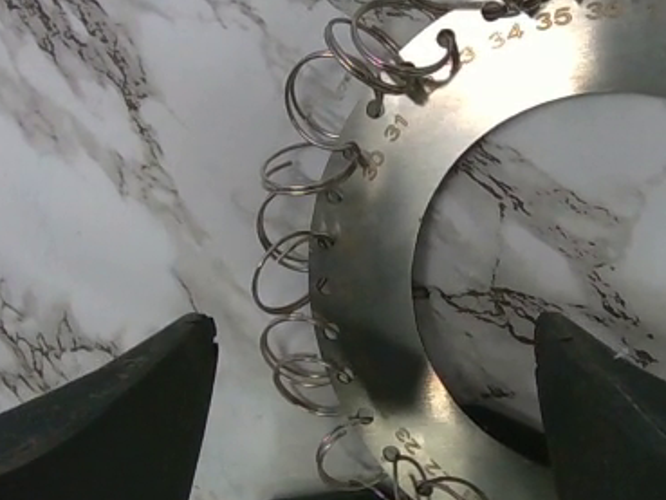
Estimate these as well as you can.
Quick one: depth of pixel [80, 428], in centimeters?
8.9 centimeters

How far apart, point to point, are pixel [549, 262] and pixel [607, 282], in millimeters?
14 millimeters

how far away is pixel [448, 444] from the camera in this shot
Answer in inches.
6.9 inches

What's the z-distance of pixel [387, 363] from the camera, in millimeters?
174 millimeters

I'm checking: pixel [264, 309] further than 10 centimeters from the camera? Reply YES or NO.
YES

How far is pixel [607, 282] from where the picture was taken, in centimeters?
15.5 centimeters

